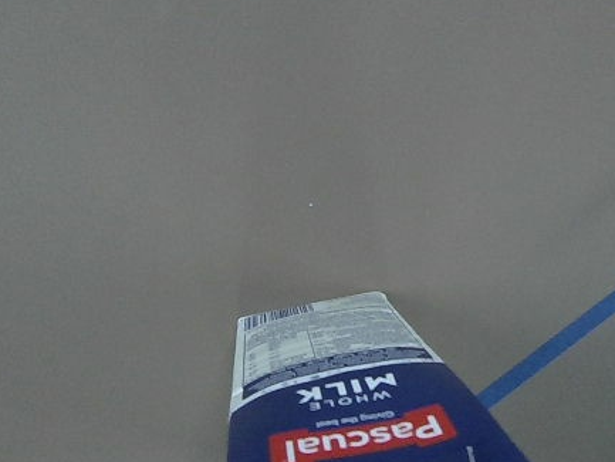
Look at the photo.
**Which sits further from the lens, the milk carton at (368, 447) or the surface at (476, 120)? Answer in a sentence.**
Comparing the milk carton at (368, 447) and the surface at (476, 120), the more distant object is the surface at (476, 120).

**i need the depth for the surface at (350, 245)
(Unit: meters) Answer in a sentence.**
The camera sees the surface at (350, 245) at a depth of 0.315 meters.

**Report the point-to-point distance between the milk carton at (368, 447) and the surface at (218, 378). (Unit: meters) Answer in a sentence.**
The direct distance between the milk carton at (368, 447) and the surface at (218, 378) works out to 0.161 meters.

